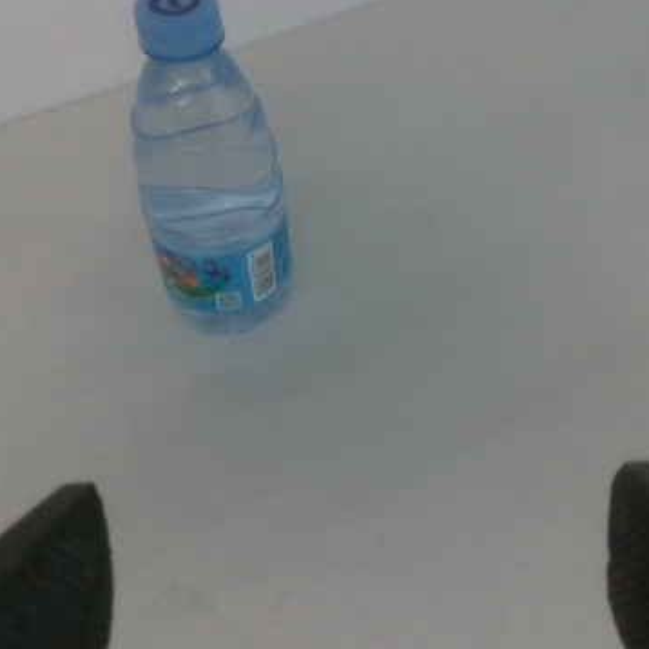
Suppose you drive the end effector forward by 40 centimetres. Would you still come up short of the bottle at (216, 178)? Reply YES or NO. NO.
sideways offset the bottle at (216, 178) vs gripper Left 5 centimetres.
